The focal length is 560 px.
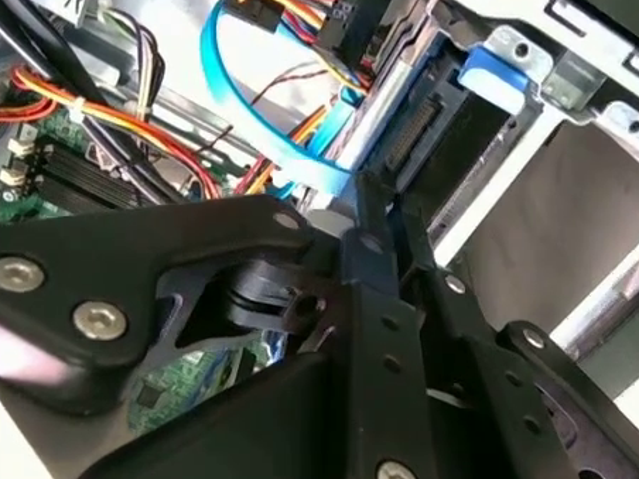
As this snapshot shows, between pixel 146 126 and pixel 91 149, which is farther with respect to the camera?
pixel 91 149

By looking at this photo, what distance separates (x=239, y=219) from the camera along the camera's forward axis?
10.7 centimetres

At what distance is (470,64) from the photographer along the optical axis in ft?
0.44

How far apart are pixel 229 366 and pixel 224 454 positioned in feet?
0.94

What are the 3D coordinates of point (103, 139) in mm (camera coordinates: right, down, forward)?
(-91, -42, 239)

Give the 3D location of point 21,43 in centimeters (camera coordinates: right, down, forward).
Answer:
(-10.4, -6.9, 19.9)

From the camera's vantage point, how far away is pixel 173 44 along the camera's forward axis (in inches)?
11.80

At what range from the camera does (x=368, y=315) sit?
0.09 metres

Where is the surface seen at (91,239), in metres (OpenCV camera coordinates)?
(-0.034, 0.000, 0.084)

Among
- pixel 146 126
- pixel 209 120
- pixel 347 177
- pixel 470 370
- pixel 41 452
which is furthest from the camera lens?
pixel 209 120

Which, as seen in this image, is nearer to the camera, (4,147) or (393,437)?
(393,437)

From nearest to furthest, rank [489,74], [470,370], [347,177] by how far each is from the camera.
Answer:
[470,370] → [489,74] → [347,177]

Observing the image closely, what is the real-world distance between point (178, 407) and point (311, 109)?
23.7 cm

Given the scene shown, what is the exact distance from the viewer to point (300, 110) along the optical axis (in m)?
0.31

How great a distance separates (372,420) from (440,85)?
0.327 feet

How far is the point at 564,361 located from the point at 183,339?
3.04 inches

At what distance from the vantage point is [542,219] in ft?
0.82

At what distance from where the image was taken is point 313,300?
0.363 feet

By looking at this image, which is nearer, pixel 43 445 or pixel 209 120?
pixel 43 445

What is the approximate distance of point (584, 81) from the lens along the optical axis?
137mm

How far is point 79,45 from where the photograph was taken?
11.63 inches

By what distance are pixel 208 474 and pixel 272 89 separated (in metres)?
0.26

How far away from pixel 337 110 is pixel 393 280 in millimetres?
126
